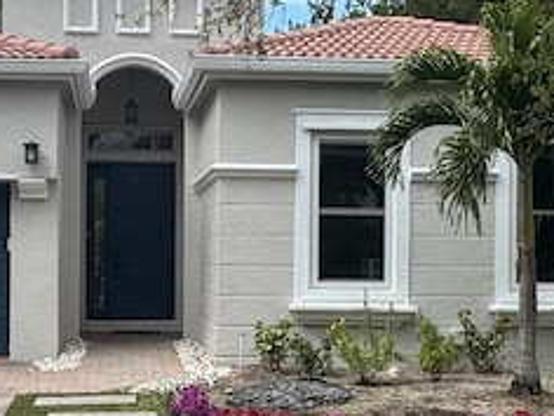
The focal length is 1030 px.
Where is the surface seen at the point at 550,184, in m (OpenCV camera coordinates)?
(3.18, -0.29, 12.54)

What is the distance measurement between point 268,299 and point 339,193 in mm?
1507

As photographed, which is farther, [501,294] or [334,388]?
[501,294]

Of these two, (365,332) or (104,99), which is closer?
(365,332)

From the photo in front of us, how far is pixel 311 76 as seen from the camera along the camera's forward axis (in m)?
12.0

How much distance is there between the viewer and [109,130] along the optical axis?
636 inches

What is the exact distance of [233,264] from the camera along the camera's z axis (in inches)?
473

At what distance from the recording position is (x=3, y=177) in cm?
1241

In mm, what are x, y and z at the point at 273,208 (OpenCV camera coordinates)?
(-55, -5, 12113)

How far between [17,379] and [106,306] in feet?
14.9

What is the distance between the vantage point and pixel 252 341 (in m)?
12.1

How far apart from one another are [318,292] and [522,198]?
124 inches

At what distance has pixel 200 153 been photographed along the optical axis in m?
14.2

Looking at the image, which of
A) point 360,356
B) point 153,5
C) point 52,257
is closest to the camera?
point 153,5

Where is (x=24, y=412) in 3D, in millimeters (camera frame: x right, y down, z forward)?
(-2338, 1891, 9444)

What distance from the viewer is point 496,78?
931 centimetres

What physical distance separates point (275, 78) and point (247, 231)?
1.81m

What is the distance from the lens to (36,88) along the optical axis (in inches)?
492

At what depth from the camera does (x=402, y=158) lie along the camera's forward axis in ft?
40.6

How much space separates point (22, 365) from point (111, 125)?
16.5 feet

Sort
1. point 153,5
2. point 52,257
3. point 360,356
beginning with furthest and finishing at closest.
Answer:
1. point 52,257
2. point 360,356
3. point 153,5

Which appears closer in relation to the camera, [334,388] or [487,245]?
[334,388]

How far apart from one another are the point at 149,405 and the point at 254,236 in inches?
114
